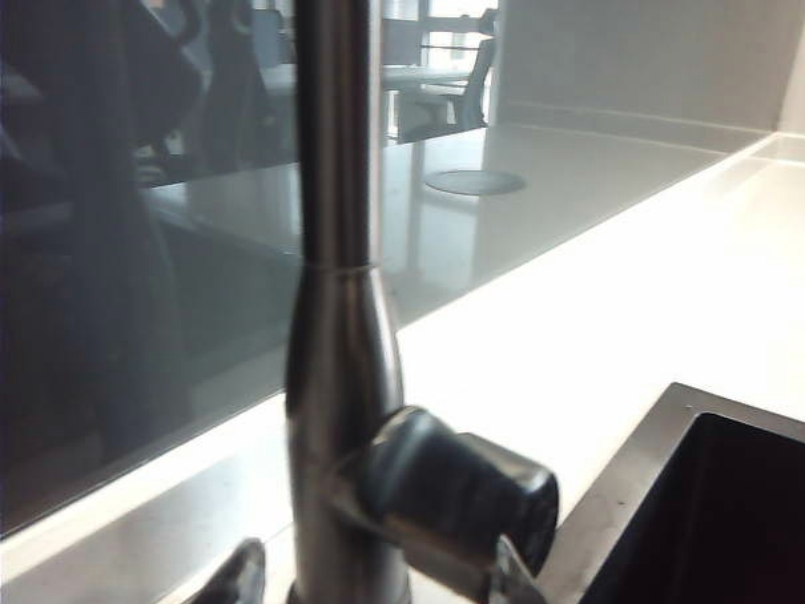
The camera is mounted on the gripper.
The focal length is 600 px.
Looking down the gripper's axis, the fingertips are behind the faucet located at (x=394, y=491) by 6.5 cm.
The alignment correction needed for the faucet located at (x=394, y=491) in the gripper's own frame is 0.4 cm left and 4.9 cm down.
